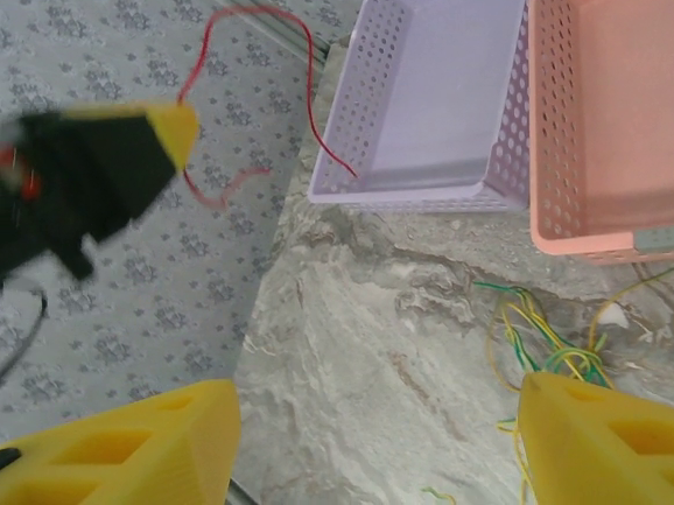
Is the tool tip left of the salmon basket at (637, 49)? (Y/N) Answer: Y
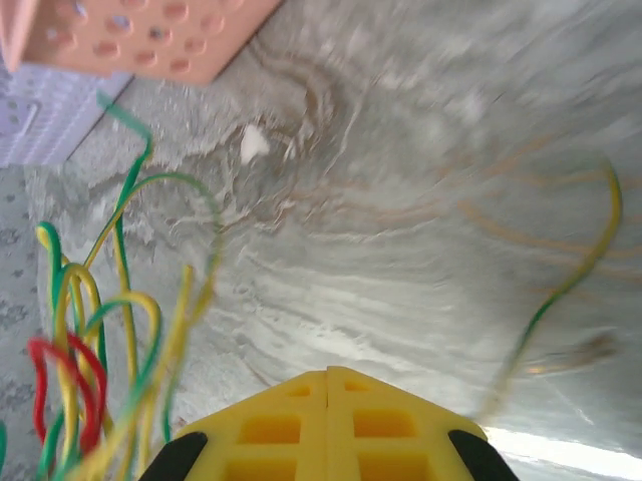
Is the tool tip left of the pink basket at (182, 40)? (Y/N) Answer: N
